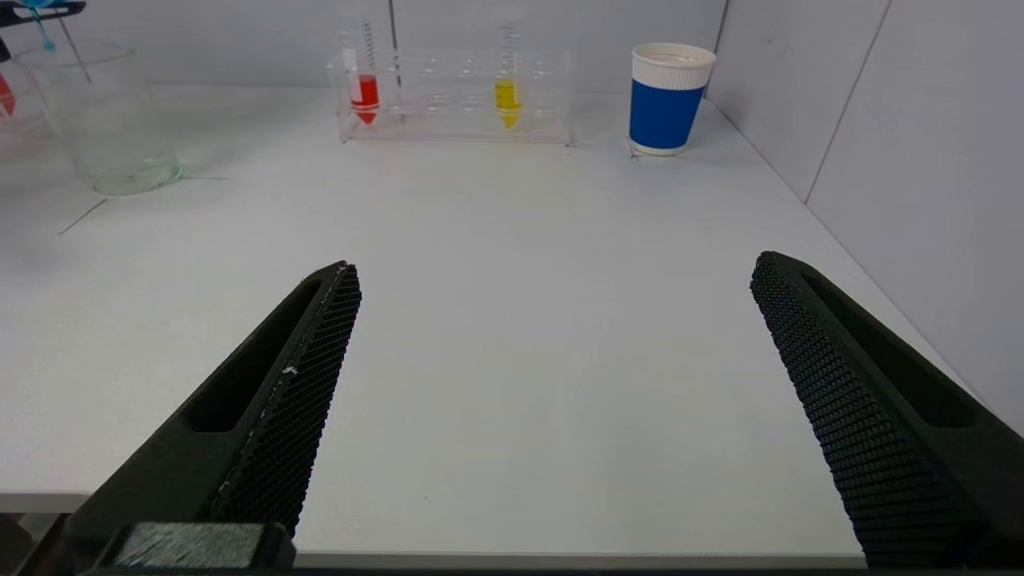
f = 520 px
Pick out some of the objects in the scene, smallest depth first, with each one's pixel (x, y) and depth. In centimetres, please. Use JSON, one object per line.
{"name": "clear glass beaker", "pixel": [95, 97], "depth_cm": 38.8}
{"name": "blue paper cup", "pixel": [670, 80], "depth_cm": 46.9}
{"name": "tube with red liquid", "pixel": [358, 53], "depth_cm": 49.8}
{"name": "tube with yellow liquid", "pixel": [507, 91], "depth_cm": 51.5}
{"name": "clear test tube rack", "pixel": [425, 95], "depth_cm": 53.3}

